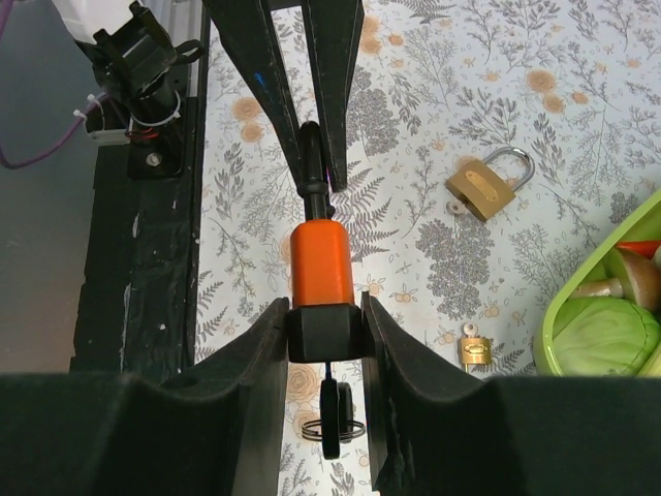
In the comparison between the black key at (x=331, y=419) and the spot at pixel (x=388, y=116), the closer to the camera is the black key at (x=331, y=419).
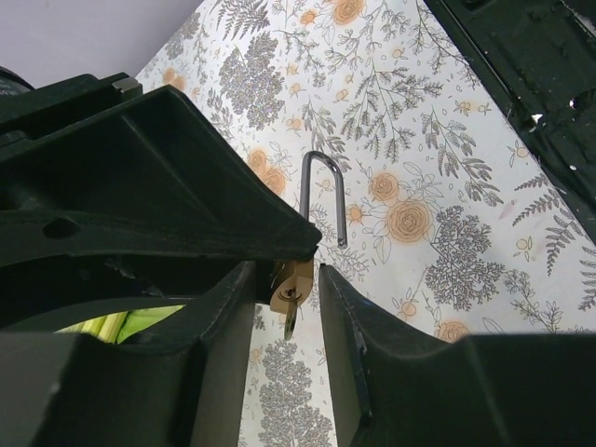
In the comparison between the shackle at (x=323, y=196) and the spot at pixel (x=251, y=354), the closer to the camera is the spot at pixel (x=251, y=354).
